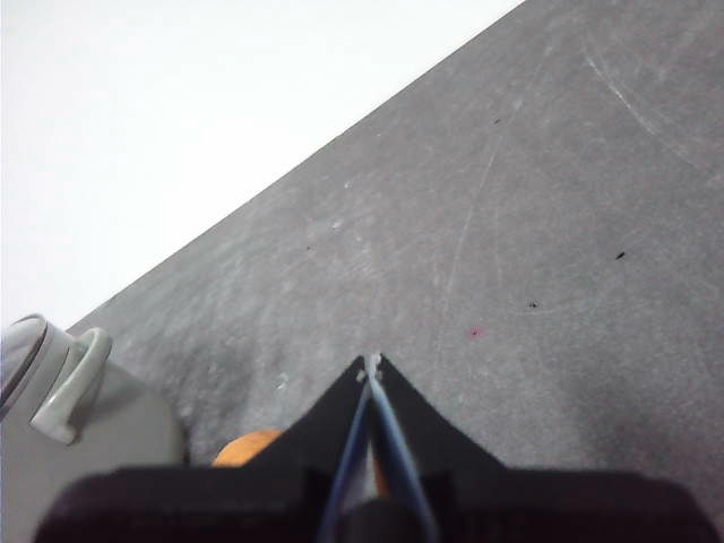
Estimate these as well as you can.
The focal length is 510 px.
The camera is 8.0 inches above the table.
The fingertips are 4.8 inches off the table.
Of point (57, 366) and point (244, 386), point (57, 366) is higher.
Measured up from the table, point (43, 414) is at 4.7 inches.
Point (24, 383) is 5.2 inches above the table.
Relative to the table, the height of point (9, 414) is 5.1 inches.
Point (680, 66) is 0.0 inches above the table.
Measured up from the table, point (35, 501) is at 3.7 inches.
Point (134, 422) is 2.6 inches above the table.
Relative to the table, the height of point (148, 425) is 2.2 inches.
